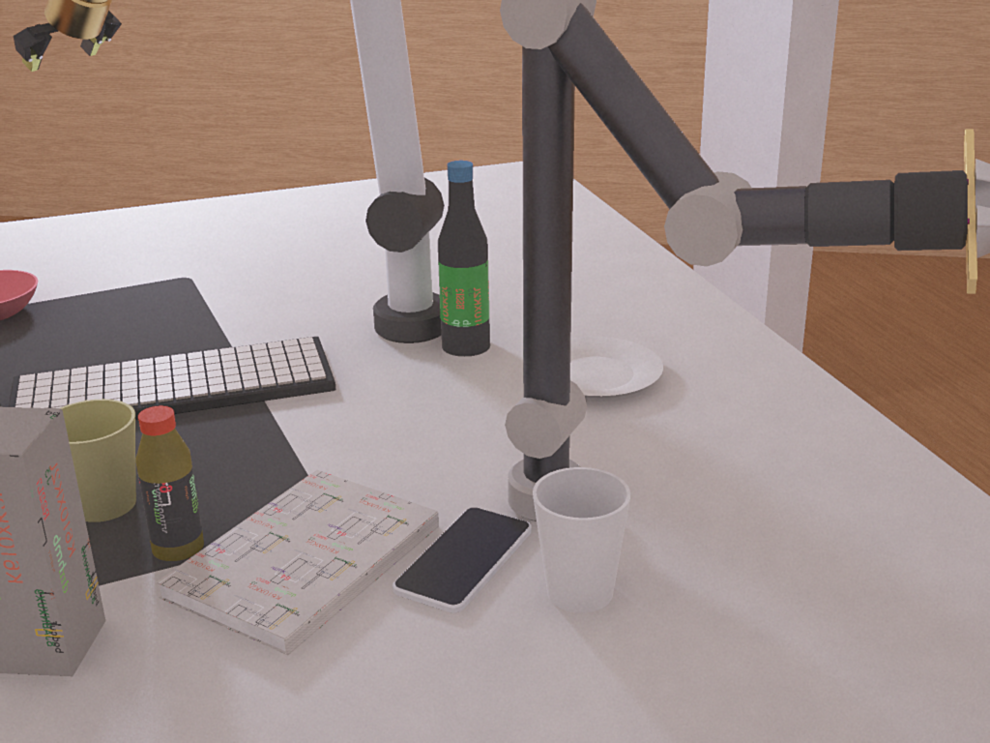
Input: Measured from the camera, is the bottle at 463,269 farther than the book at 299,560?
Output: yep
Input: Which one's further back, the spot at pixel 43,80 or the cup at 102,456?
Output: the spot at pixel 43,80
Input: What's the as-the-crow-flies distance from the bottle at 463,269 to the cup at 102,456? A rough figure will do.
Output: about 0.5 m
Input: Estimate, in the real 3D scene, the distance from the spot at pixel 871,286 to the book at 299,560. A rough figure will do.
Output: about 3.2 m
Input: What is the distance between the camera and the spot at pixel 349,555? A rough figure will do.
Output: about 1.1 m
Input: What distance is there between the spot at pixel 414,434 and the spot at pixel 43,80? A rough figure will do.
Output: about 3.6 m
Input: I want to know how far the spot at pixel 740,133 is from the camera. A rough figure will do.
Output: about 2.9 m
